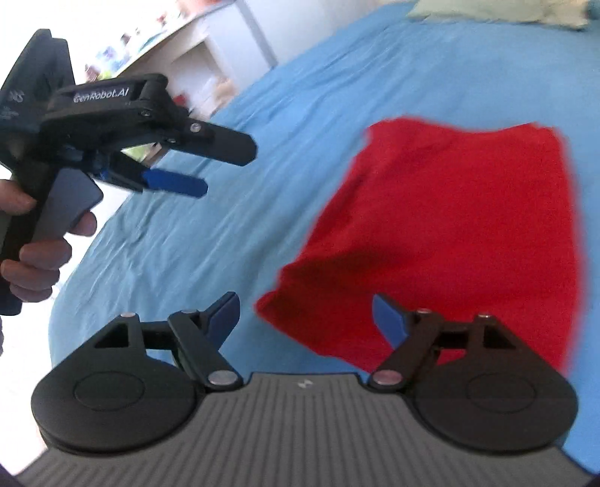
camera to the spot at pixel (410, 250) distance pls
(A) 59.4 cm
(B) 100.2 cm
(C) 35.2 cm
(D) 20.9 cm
D
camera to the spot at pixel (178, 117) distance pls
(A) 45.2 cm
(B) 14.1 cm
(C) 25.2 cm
B
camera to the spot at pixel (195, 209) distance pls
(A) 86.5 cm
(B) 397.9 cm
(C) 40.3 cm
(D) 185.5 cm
C
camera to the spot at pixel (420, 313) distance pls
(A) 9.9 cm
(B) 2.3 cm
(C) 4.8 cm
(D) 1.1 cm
A
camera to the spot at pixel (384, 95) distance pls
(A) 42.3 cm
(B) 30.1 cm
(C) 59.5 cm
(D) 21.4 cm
A
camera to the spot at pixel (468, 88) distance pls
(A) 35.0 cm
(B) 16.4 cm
A
